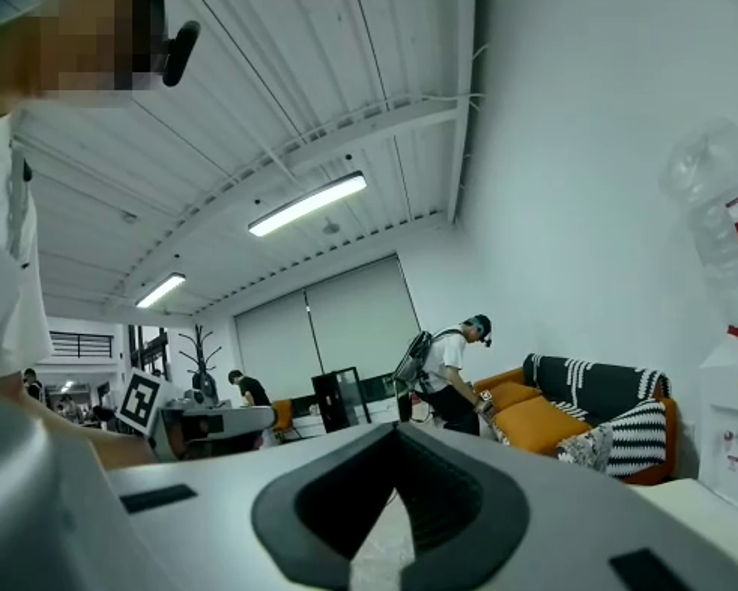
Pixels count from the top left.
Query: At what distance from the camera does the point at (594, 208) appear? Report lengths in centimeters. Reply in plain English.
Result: The depth of the point at (594, 208) is 75 centimetres.
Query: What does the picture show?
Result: A wide view from a gripper shows a white room with ceiling lights, where someone wearing a backpack leans over a sofa with cushions and other people are nearby.
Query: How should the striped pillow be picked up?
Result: Pinch a soft edge or corner of it with a wide grip, then lift slowly so it doesn't slip.
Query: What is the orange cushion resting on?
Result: The orange cushion is resting on the sofa by the wall.
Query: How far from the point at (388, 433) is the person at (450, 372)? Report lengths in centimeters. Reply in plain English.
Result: The distance separating the person at (450, 372) and the point at (388, 433) is roughly 163 centimetres.
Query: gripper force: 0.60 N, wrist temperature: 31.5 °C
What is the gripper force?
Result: 0.60 N
